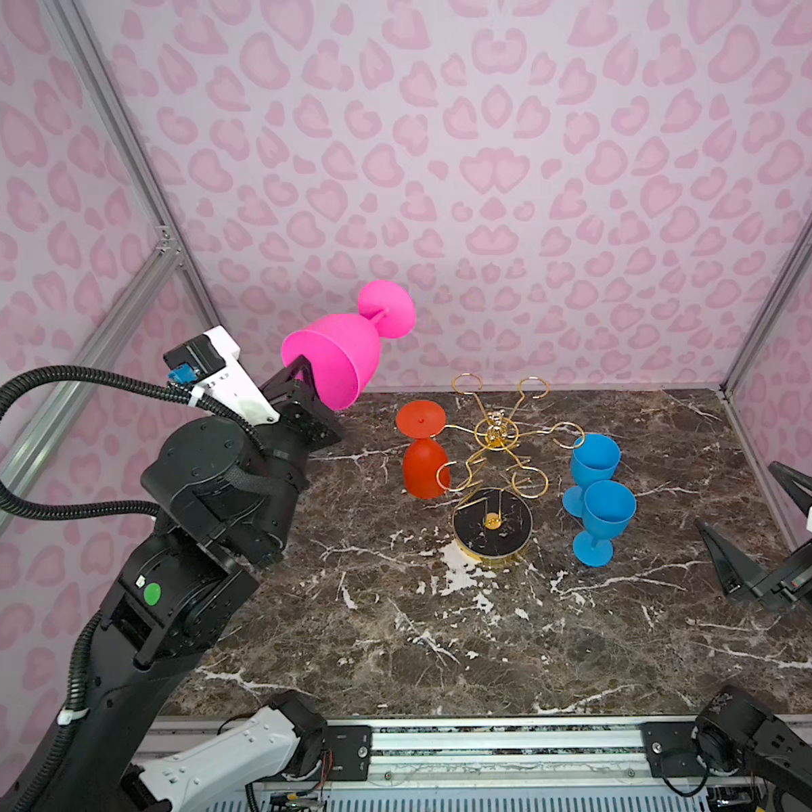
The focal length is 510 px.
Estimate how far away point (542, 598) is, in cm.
90.4
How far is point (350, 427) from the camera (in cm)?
116.4
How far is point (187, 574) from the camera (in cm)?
36.5
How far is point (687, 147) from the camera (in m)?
0.861
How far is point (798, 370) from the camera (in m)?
1.040
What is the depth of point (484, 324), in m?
1.127
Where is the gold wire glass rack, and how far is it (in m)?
(493, 515), 0.976 m
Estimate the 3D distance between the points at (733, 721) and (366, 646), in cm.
54.7
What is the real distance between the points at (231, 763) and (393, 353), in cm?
84.6
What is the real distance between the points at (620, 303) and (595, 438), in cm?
35.8
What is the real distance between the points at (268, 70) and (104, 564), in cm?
80.8
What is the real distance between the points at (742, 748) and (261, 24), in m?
1.173
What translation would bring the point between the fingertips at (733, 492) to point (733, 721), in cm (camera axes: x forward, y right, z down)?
14.7, 8.0, 31.3
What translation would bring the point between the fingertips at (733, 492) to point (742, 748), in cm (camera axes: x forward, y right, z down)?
12.5, 7.8, 33.4
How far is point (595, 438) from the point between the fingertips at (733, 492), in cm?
40.5
